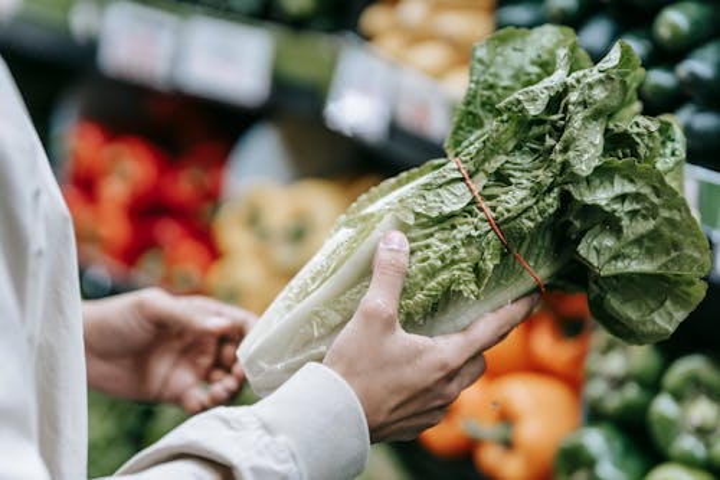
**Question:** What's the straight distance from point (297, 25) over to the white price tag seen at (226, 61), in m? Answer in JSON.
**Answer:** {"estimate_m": 0.103}

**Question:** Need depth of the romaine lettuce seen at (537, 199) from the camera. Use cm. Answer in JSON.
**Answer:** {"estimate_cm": 81.0}

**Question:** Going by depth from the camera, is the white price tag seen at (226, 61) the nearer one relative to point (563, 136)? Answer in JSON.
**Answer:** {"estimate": false}

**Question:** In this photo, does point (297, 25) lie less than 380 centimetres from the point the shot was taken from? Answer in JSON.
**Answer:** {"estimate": true}

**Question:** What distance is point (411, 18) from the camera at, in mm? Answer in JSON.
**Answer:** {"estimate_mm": 1434}

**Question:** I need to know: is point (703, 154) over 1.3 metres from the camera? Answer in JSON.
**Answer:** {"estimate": false}

